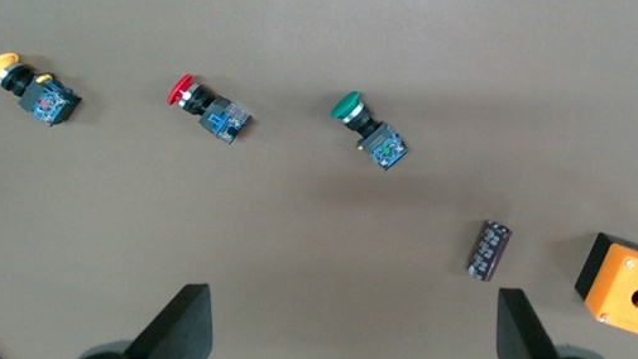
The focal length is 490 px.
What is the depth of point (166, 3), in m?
0.507
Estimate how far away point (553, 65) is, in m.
0.525
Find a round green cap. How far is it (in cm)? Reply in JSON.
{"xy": [350, 101], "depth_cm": 50.5}
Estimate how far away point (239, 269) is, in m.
0.565
